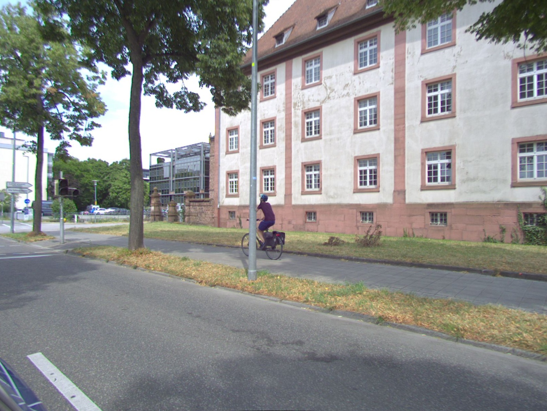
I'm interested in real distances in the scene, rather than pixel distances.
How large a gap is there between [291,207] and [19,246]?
14.4 metres

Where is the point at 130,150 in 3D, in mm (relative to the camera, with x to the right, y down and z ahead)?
(-4590, -1719, 11003)

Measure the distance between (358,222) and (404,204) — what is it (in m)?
2.75

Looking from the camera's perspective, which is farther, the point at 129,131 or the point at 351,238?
the point at 351,238

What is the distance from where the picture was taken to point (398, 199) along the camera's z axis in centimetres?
1762

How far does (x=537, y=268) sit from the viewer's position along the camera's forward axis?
281 inches

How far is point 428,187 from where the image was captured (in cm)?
1662

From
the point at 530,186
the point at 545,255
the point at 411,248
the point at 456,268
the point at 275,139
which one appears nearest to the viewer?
the point at 456,268

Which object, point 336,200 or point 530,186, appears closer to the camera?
point 530,186

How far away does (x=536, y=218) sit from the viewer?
13.9 metres

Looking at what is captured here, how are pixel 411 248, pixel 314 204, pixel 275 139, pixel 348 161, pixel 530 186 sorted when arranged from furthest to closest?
pixel 275 139 → pixel 314 204 → pixel 348 161 → pixel 530 186 → pixel 411 248

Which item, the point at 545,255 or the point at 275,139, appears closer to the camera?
the point at 545,255

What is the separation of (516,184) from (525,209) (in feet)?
3.52

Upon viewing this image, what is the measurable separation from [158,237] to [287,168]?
9.65 metres

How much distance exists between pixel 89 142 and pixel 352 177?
1631 cm

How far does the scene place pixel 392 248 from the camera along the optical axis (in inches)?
430

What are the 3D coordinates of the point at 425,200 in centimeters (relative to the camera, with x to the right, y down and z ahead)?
(753, -22, 1674)

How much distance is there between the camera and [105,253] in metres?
11.2

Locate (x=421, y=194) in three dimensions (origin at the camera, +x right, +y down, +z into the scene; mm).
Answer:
(7364, -550, 16875)

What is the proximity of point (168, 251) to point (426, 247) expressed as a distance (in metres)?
8.57

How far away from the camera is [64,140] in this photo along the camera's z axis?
20.6 meters

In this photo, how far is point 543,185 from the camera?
1372cm

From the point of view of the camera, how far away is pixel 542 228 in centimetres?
1363
